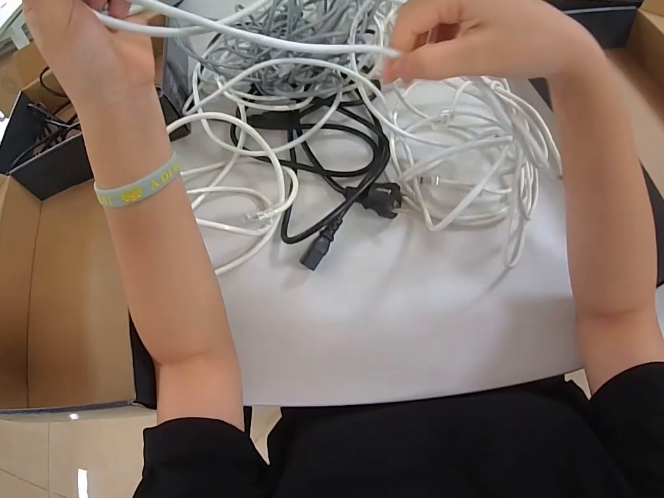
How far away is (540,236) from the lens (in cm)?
34.9

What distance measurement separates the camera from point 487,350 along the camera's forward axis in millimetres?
304

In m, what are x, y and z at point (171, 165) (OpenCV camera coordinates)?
(-0.097, -0.050, 0.221)

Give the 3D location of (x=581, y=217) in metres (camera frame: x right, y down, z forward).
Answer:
(0.179, -0.018, 0.241)

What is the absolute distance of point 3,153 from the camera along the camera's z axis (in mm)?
433

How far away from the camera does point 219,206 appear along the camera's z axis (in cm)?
41.6

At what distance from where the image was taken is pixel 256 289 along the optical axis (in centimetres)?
37.2

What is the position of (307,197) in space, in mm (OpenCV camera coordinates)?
(-25, -53, 406)

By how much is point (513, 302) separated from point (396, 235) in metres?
0.13

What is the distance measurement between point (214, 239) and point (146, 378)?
0.17 m

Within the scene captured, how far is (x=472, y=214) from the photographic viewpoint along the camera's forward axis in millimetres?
374

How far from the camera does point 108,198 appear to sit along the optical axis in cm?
20.2

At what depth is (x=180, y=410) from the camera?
266mm

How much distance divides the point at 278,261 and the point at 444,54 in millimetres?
258

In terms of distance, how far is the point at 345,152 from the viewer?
419 mm
